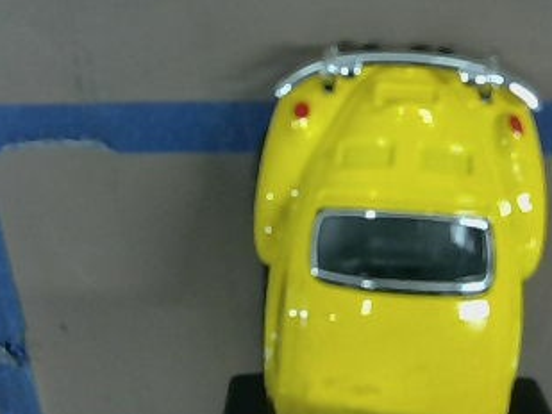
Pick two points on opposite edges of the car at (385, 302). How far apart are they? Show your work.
Real span ≈ 4.2 cm
Opposite edges: (265, 301), (523, 304)
Span in the image = √((523 − 265)² + (304 − 301)²) = 258 px
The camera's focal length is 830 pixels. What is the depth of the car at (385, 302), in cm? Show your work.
Depth = focal length × real span / span in the image = 830 × 4.2 / 258 = 13.5 cm
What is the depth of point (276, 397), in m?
0.13
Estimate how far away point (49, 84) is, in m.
0.15
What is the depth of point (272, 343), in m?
0.14
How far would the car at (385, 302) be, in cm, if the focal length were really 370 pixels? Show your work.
Depth = focal length × real span / span in the image = 370 × 4.2 / 258 = 6.0 cm
